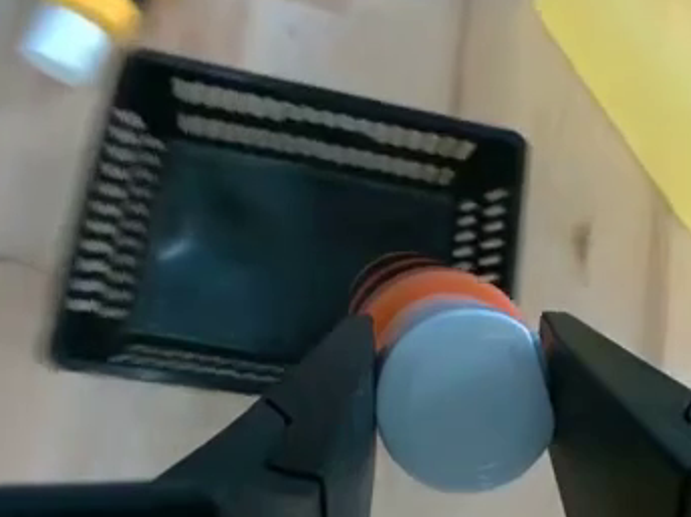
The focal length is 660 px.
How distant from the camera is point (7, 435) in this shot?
25.9cm

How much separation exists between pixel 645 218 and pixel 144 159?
0.761 feet

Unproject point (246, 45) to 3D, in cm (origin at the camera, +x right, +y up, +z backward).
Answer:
(-4.4, 9.6, -29.7)

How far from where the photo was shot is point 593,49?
11.70 inches

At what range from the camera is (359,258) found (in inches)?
11.29

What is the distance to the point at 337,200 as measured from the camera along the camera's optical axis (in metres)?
0.289

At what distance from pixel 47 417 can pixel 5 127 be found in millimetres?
117

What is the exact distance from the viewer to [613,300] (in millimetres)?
302

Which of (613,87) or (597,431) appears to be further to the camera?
(613,87)

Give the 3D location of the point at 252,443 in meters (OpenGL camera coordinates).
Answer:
(-0.009, -0.018, -0.067)

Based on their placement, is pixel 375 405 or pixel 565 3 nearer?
pixel 375 405

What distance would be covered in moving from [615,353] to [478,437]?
0.074ft

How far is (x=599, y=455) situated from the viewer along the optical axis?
83mm

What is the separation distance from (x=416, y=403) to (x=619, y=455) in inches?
1.10

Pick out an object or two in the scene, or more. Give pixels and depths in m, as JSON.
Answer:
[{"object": "basket", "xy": [283, 254], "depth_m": 0.283}]

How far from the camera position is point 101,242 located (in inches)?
9.35

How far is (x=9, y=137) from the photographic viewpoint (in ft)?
0.909

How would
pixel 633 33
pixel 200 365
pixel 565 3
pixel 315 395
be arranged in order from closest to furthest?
pixel 315 395 → pixel 200 365 → pixel 633 33 → pixel 565 3
